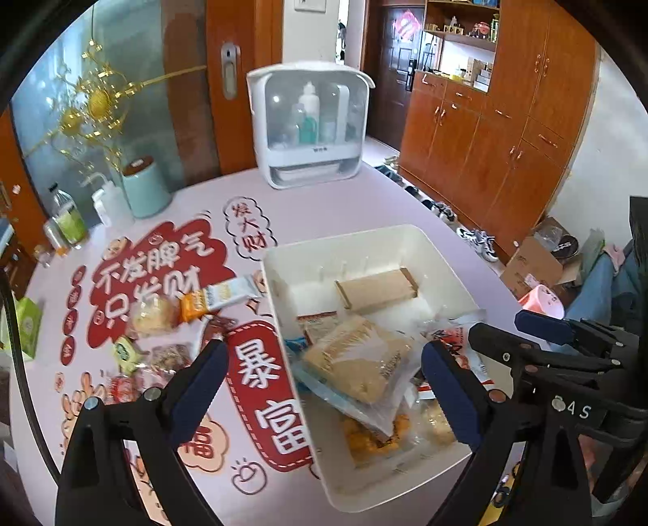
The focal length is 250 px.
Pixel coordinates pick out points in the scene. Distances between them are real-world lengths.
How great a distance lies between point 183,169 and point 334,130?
1.457 feet

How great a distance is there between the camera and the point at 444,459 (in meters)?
0.182

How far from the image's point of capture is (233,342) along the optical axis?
0.324 meters

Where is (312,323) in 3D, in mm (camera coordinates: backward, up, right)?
(-313, -63, -12)

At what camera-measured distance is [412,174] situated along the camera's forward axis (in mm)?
2039

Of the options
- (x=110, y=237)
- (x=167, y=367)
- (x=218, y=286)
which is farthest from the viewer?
(x=110, y=237)

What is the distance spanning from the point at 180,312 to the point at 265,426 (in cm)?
21.9

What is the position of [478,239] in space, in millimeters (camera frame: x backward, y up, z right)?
(-1520, 250, 1114)

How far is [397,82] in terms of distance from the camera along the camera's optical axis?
7.002 feet

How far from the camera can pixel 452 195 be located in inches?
67.81

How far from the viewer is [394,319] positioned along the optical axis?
358 millimetres

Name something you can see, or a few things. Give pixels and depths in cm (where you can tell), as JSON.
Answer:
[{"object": "green-labelled bottle", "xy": [69, 220]}, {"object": "pale round cake", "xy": [152, 317], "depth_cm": 30.4}, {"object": "long orange-and-white bar", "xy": [220, 299], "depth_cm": 34.6}, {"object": "mint canister", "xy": [143, 188], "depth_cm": 44.7}, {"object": "squeeze bottle", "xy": [107, 204]}]

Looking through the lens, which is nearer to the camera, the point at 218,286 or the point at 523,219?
the point at 218,286

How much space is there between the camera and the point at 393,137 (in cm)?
261.4

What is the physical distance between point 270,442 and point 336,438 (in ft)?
0.255

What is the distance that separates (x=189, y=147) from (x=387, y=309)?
648mm

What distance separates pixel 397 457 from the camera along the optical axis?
0.212 m

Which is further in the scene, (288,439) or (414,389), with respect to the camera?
(414,389)
